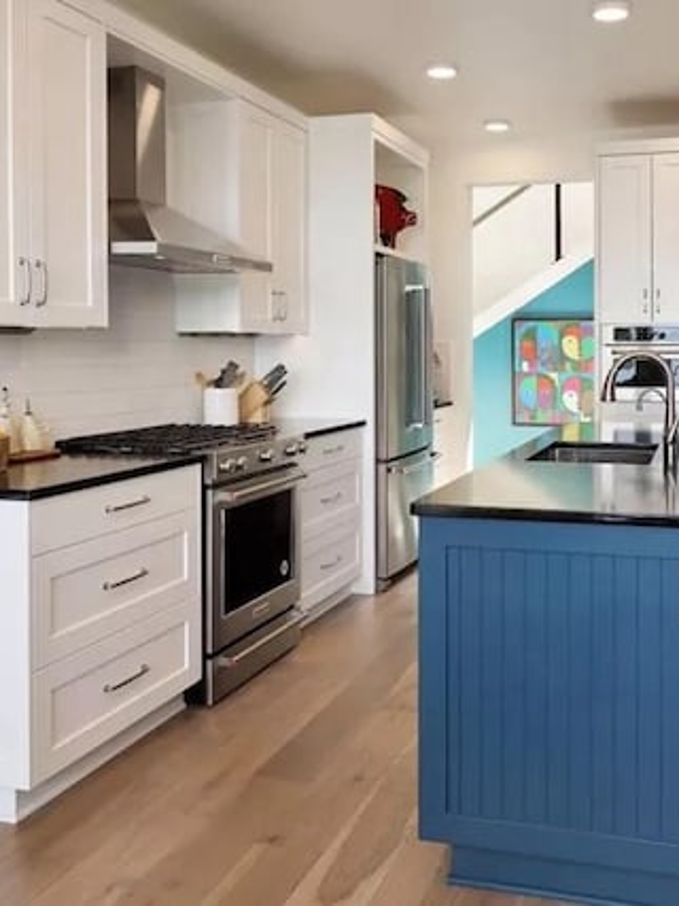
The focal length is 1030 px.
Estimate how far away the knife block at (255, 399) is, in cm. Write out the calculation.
Edge pixels: (255, 379), (255, 424)
Physical span ≈ 20.9 cm
Span in pixels = 424 − 379 = 45 px
Distance from the camera = focal length × physical span / span in pixels = 1030 × 20.9 / 45 = 478.4 cm
